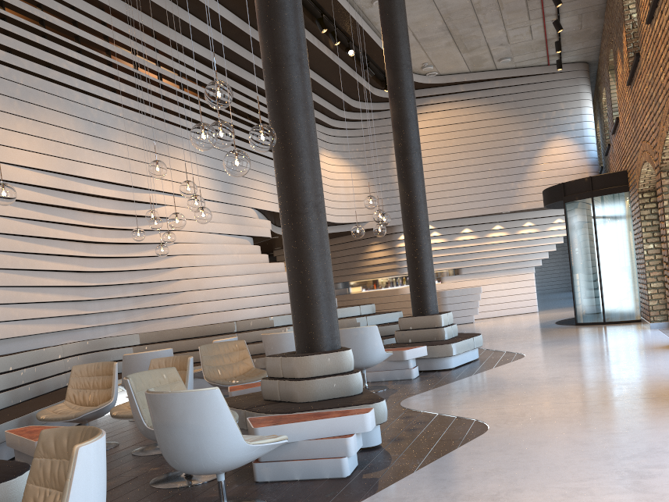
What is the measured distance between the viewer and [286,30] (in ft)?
18.4

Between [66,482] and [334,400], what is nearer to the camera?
[66,482]

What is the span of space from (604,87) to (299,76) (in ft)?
42.8

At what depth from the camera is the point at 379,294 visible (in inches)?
749

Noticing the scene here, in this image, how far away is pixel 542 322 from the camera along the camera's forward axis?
15.1 meters

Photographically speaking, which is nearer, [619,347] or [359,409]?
[359,409]

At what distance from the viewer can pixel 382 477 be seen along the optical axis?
4.14 metres

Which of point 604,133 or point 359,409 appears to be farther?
point 604,133

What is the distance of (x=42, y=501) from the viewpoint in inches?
103

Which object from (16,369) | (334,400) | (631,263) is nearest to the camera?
(334,400)

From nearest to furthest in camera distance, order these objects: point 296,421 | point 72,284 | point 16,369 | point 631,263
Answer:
1. point 296,421
2. point 16,369
3. point 72,284
4. point 631,263

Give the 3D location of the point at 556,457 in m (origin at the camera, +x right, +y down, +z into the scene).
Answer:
(1.36, 1.27, 4.10)

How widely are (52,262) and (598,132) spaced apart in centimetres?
1771

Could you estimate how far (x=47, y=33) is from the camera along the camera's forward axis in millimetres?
8316

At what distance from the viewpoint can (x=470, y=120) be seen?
17.6 metres

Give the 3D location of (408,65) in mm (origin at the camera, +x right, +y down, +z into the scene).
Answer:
(1036, -2567, 9869)

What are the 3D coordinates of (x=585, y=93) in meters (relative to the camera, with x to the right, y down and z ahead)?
(6.23, -3.88, 17.39)

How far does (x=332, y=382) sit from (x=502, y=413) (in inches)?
60.0

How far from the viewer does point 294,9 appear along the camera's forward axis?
5650 millimetres

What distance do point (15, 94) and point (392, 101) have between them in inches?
189

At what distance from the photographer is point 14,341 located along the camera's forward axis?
7.61 metres

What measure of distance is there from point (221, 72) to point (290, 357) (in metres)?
8.36

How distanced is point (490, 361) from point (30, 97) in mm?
6488
